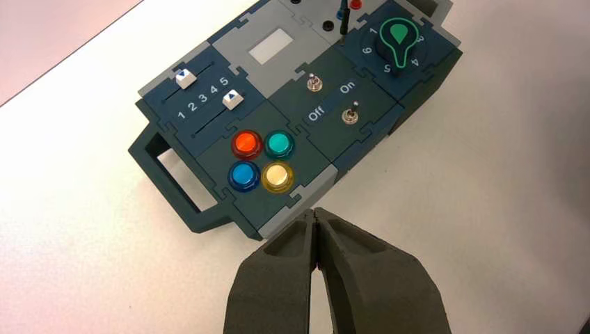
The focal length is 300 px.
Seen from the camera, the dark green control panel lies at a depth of 32.5 centimeters.
